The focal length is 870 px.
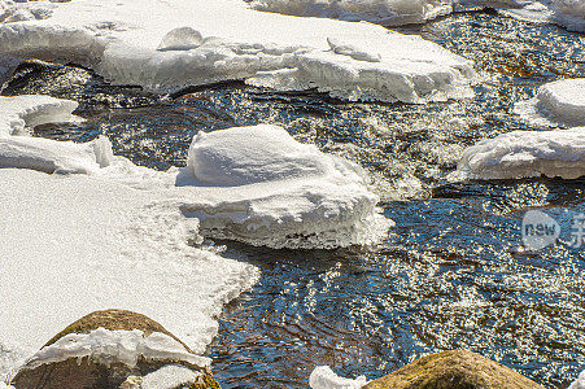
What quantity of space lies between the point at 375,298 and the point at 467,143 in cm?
220

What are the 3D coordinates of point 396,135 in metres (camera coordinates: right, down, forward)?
(0.73, -0.41, 6.11)

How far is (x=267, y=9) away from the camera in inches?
373

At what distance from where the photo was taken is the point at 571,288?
4.10m

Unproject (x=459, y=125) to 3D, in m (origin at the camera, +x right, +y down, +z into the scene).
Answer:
(1.20, -0.50, 6.27)

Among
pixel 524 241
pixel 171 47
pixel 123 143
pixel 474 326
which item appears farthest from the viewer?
pixel 171 47

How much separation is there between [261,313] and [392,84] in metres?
3.33

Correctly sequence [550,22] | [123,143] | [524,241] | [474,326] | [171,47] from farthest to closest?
[550,22] > [171,47] > [123,143] > [524,241] > [474,326]

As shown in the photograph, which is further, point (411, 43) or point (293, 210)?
point (411, 43)

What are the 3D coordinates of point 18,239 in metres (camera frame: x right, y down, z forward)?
(-1.36, 0.22, 4.30)

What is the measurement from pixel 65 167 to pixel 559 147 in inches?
119

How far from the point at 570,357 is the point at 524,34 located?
5694mm

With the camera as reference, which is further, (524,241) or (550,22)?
(550,22)

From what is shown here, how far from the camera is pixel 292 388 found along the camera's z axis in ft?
11.2

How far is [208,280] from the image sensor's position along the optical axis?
419 cm

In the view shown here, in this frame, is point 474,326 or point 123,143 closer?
point 474,326

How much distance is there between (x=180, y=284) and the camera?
411cm

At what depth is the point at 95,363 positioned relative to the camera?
3.38m

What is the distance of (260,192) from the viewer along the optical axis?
4.85 metres

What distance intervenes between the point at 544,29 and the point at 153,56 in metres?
4.06

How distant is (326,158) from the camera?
5.26m

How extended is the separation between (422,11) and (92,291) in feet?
20.8

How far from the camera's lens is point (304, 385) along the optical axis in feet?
11.2
